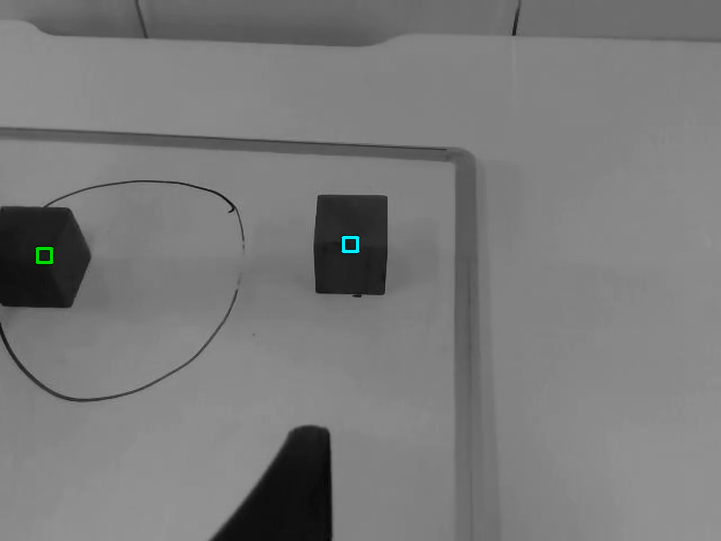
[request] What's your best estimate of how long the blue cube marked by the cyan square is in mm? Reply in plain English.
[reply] It's about 69 mm long.
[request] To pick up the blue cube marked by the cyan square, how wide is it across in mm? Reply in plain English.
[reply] Around 48 mm, I'd say.
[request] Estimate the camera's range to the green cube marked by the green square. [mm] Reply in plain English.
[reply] 442 mm from the camera.
